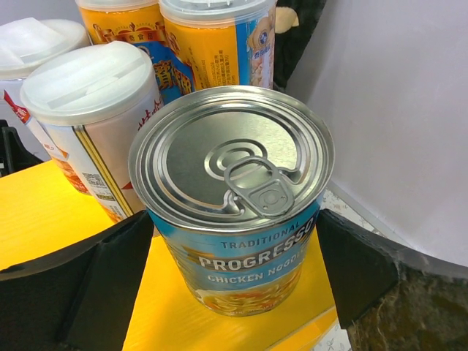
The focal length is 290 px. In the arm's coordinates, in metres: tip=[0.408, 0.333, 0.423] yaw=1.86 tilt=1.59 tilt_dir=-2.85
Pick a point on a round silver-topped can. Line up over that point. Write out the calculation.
Round silver-topped can: pixel (231, 162)
Going straight down, the gripper lands at: (235, 214)
Offset right in the image ~ 0.001 m
Offset up in the image ~ -0.003 m
Image right, in the arm's axes = (cos(yaw), sin(yaw)) = (cos(1.86), sin(1.86)) = (-0.285, 0.958)
Image up, in the arm's axes = (-sin(yaw), cos(yaw)) = (-0.958, -0.285)
Move = offset right * image right + offset up * image up = 0.001 * (-0.285, 0.958) + (-0.003) * (-0.958, -0.285) = (0.003, 0.002) m
Target = tip + move = (0.408, 0.333) + (0.003, 0.002) = (0.411, 0.335) m
Length of the move = sqrt(0.003**2 + 0.002**2) = 0.004 m
Lined up to begin with (within 0.02 m)? 0.004 < 0.02, so yes
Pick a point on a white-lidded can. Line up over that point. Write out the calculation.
White-lidded can: pixel (91, 96)
Going straight down, the gripper lands at: (235, 214)
Offset right in the image ~ -0.065 m
Offset up in the image ~ 0.033 m
Image right, in the arm's axes = (cos(yaw), sin(yaw)) = (cos(1.86), sin(1.86)) = (-0.285, 0.958)
Image up, in the arm's axes = (-sin(yaw), cos(yaw)) = (-0.958, -0.285)
Move = offset right * image right + offset up * image up = -0.065 * (-0.285, 0.958) + 0.033 * (-0.958, -0.285) = (-0.013, -0.072) m
Target = tip + move = (0.408, 0.333) + (-0.013, -0.072) = (0.395, 0.261) m
Length of the move = sqrt((-0.013)**2 + (-0.072)**2) = 0.073 m
Lined up to begin with (within 0.02 m)? 0.073 >= 0.02, so no
